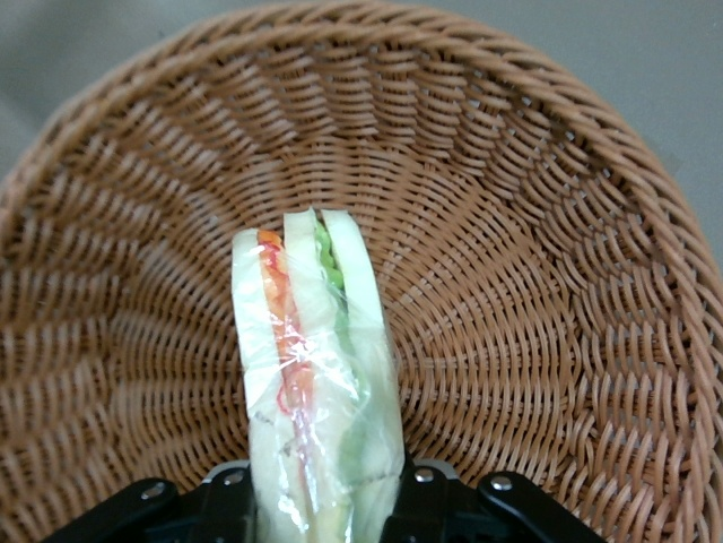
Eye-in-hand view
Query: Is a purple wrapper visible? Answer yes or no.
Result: no
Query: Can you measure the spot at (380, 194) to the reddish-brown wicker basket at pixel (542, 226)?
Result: ~0.073m
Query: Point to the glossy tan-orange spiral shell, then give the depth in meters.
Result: not visible
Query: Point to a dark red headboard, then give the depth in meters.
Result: dark red headboard not visible
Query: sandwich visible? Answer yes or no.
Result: yes
